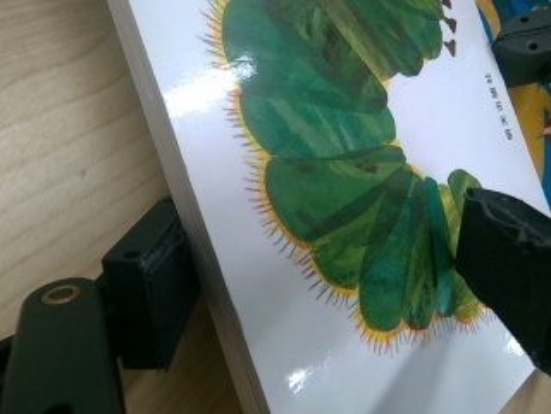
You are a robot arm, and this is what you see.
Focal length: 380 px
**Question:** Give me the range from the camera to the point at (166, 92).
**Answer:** Approx. 3 inches

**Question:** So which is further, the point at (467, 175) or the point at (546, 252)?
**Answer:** The point at (467, 175)

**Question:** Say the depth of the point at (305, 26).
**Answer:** Approx. 3 inches

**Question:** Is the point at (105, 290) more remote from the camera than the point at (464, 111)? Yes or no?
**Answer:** No

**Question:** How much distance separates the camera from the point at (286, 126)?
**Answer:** Approx. 3 inches

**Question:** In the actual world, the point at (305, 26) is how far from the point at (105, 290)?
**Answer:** Approx. 3 inches

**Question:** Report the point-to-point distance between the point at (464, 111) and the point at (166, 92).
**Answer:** Approx. 4 inches

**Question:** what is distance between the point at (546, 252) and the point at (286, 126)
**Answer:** Approx. 2 inches

